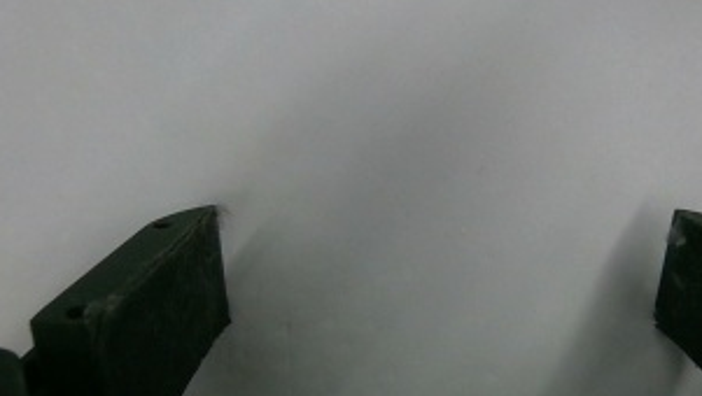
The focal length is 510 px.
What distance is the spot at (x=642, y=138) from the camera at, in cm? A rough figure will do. 10 centimeters.
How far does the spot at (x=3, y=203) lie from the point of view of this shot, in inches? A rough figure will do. 4 inches.
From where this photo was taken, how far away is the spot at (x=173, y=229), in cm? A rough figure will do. 8 centimeters.
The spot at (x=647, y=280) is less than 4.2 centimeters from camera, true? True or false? False.
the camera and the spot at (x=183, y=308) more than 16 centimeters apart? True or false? False.
